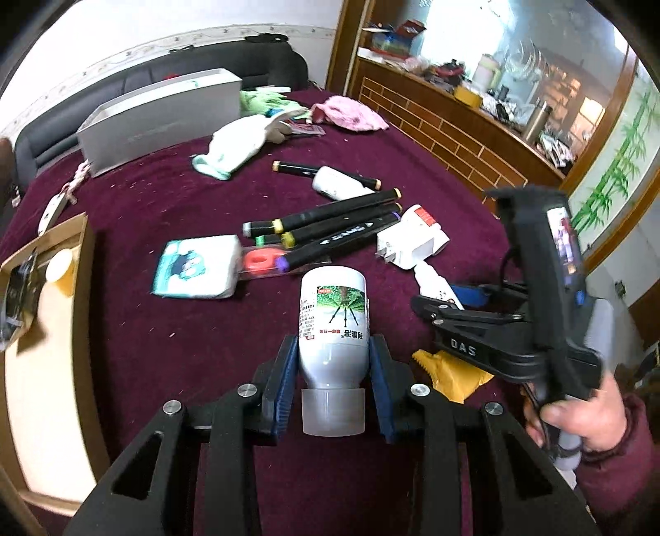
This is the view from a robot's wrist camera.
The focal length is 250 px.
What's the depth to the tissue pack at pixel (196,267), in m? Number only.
0.187
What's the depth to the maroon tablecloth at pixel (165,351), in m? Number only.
0.167
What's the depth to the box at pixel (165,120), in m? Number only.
0.271
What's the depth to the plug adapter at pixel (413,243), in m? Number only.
0.241
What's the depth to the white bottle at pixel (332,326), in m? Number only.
0.111
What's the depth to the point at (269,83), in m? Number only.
1.061
